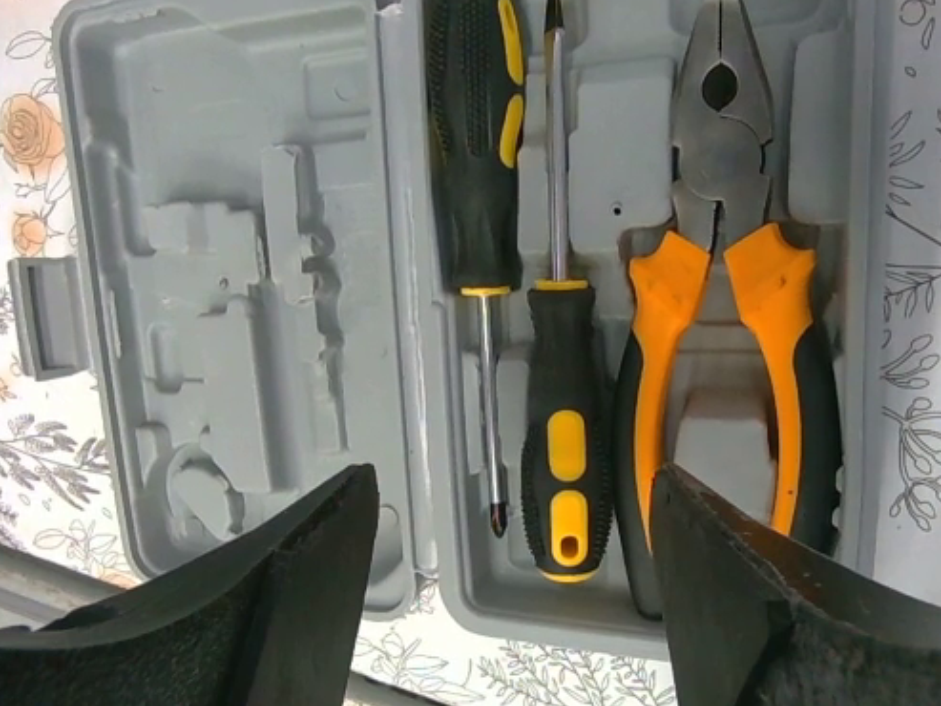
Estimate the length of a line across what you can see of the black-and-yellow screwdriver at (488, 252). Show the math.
Real span ≈ 2.2 cm
Endpoints: (441, 252), (518, 252)
Apparent span = 518 - 441 = 77 px
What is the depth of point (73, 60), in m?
0.245
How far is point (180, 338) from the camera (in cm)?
26.4
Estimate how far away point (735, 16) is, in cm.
17.6
